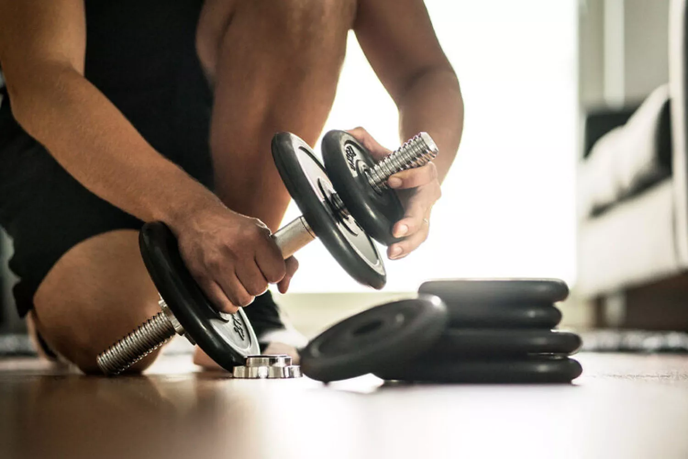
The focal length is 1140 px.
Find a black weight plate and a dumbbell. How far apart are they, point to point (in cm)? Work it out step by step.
Black weight plate: pixel (488, 370), depth ~ 96.3 cm
Dumbbell: pixel (320, 219), depth ~ 88.5 cm
Offset in the image plane ~ 19.0 cm
Depth offset = 96.3 - 88.5 = 7.8 cm
Straight-line distance = sqrt(offset in the image plane**2 + depth offset**2) = sqrt(19.0**2 + 7.8**2) = 20.5 cm
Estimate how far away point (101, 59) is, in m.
1.27
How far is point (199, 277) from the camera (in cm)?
96.0
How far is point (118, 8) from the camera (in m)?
1.31
